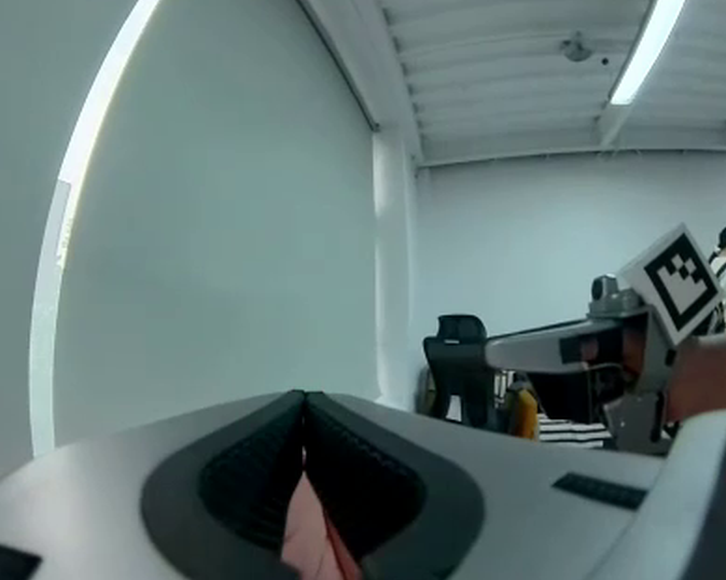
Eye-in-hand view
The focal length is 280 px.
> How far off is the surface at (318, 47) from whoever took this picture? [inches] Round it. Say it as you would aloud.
forty-five inches
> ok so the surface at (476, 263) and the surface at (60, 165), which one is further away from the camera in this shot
the surface at (476, 263)
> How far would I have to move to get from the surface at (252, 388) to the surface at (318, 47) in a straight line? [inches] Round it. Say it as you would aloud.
sixty-three inches
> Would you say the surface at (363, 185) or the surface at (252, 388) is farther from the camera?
the surface at (363, 185)
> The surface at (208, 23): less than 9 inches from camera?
no
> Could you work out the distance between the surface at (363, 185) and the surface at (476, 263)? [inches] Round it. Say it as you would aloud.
sixty-four inches
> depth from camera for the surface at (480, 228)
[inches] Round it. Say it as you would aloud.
one hundred thirteen inches
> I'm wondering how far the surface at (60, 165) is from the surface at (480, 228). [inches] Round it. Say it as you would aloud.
one hundred twenty-four inches
